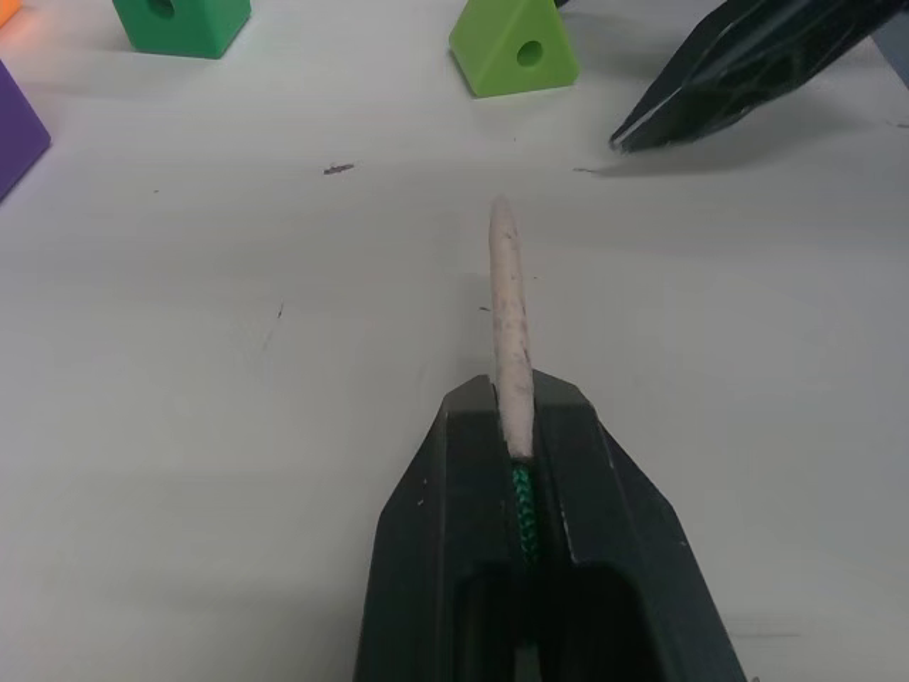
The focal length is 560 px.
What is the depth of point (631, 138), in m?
0.141
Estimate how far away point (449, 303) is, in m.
0.115
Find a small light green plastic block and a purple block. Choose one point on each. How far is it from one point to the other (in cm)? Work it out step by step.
Small light green plastic block: at (509, 43), depth: about 15.2 cm
Purple block: at (23, 135), depth: about 13.5 cm
Offset in the image plane: about 12.4 cm
Depth offset = 15.2 - 13.5 = 1.7 cm
Straight-line distance = sqrt(offset in the image plane^2 + depth offset^2) = sqrt(12.4^2 + 1.7^2) = 12.5 cm
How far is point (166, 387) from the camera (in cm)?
10.4
